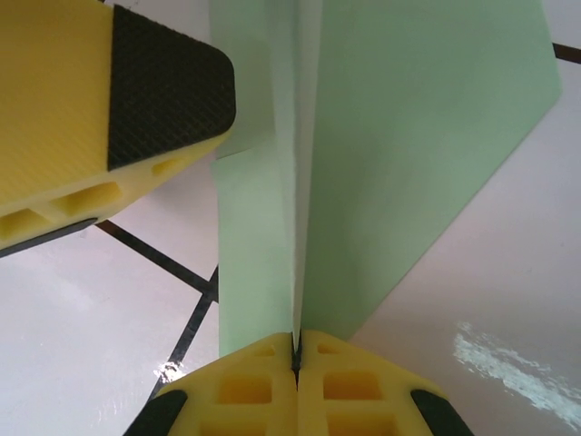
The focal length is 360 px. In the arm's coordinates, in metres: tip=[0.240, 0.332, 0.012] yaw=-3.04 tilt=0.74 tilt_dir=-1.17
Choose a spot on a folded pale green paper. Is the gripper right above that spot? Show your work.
Folded pale green paper: pixel (390, 154)
Going straight down, the gripper lands at: (301, 352)
Offset right in the image ≈ 0.027 m
Offset up in the image ≈ 0.052 m
Image right, in the arm's axes = (cos(yaw), sin(yaw)) = (cos(-3.04), sin(-3.04)) = (-0.995, -0.101)
Image up, in the arm's axes = (-sin(yaw), cos(yaw)) = (0.101, -0.995)
Move = offset right × image right + offset up × image up = 0.027 × (-0.995, -0.101) + 0.052 × (0.101, -0.995) = (-0.022, -0.054) m
Target = tip + move = (0.240, 0.332) + (-0.022, -0.054) = (0.218, 0.278) m
Length of the move = √((-0.022)² + (-0.054)²) = 0.058 m
Lined up (within 0.02 m)? 0.058 ≥ 0.02, so no
